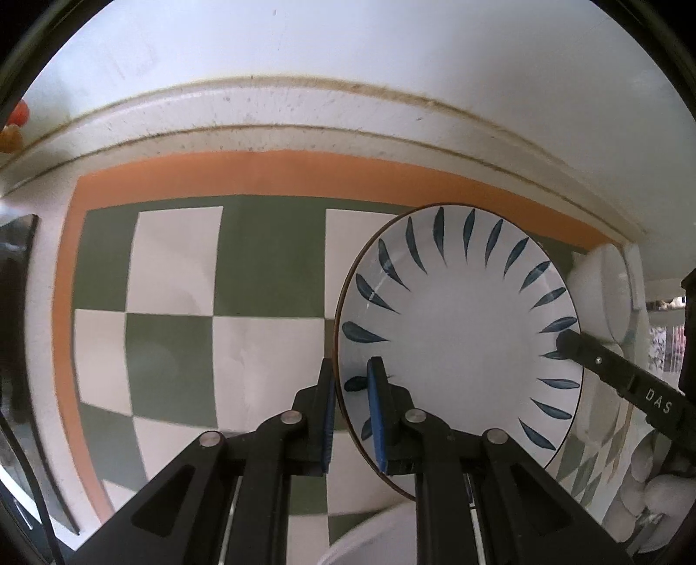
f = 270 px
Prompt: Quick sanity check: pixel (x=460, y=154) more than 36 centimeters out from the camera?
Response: No.

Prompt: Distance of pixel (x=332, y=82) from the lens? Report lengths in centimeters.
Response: Approximately 17.3 centimeters.

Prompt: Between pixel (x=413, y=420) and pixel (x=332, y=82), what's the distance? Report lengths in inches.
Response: Approximately 9.6 inches.

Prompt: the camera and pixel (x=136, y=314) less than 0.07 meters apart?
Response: No.

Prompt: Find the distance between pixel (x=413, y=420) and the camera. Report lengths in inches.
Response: Approximately 2.8 inches.

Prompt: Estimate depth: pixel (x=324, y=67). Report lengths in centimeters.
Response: Approximately 15.7 centimeters.

